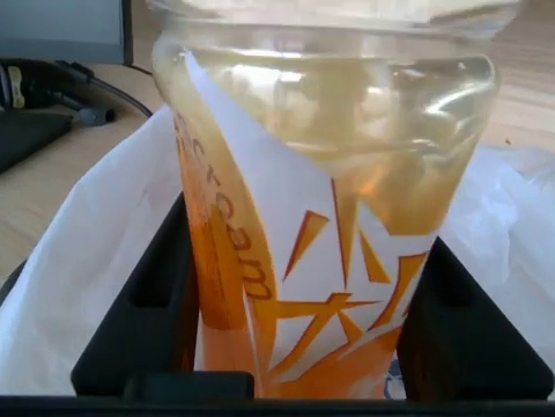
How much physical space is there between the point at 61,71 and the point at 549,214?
21.71 inches

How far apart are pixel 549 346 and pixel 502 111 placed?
0.696ft

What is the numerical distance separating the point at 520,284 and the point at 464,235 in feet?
0.116

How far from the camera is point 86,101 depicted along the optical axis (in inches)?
18.83

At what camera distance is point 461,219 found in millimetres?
196

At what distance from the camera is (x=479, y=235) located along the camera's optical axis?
0.197 m

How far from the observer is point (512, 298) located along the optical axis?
0.632ft

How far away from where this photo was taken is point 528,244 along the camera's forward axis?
0.194 meters

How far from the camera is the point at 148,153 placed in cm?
13.8

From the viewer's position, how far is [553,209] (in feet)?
0.636

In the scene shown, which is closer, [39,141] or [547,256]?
[547,256]

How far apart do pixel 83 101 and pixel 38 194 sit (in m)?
0.203

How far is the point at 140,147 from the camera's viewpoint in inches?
5.33

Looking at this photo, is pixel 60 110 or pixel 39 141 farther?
pixel 60 110

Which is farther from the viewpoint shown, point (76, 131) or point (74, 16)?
point (76, 131)

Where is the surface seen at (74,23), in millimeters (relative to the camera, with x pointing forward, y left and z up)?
(298, 166, 150)

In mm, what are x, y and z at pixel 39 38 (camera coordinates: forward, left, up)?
(307, 200, 143)
